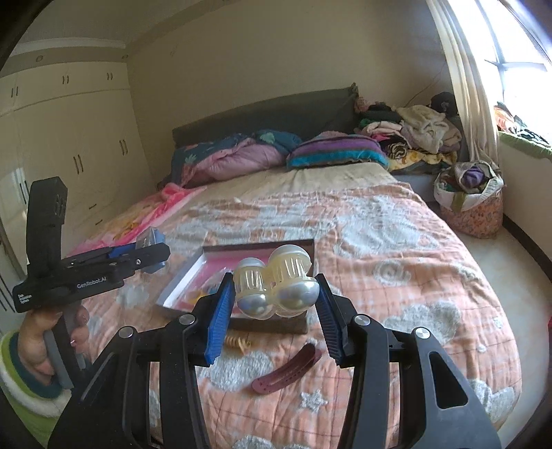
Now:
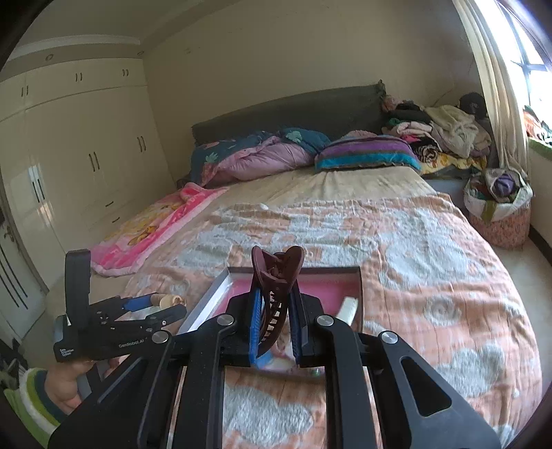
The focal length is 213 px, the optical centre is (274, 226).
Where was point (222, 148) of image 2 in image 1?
[201, 150]
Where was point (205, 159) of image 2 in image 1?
[185, 160]
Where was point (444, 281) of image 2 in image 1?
[395, 251]
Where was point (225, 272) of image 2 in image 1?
[200, 251]
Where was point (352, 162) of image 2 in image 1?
[321, 160]
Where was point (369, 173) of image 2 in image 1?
[337, 169]
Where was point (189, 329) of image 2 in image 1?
[168, 296]
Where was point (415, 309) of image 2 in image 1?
[364, 272]
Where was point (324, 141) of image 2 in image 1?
[296, 141]
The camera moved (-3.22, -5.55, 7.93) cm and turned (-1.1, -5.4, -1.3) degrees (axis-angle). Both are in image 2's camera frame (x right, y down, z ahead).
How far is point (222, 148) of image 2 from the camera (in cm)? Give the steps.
Same point in image 1: (201, 150)
Lens distortion: too large to triangulate
Estimated depth ≈ 141.8 cm
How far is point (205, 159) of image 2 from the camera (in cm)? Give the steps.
Same point in image 1: (185, 160)
Lens distortion: too large to triangulate
Estimated depth ≈ 140.3 cm
